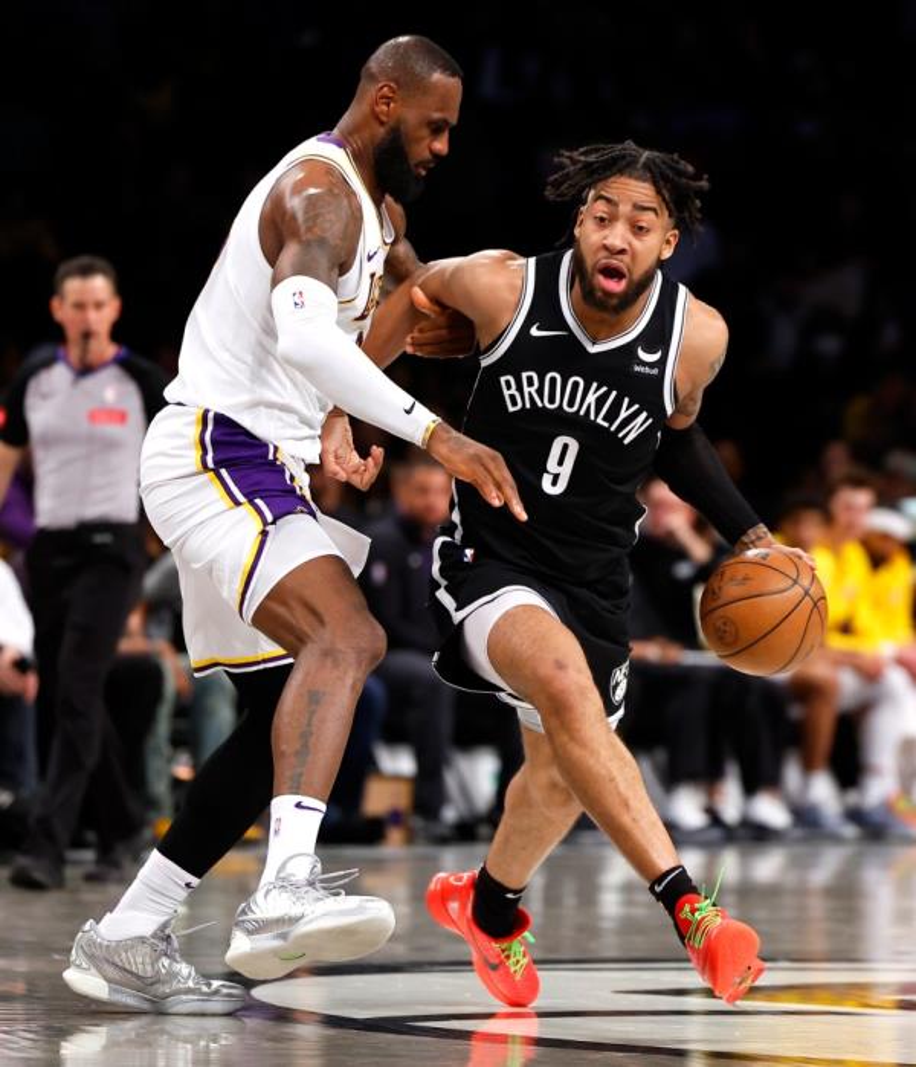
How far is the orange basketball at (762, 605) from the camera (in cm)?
1003.1
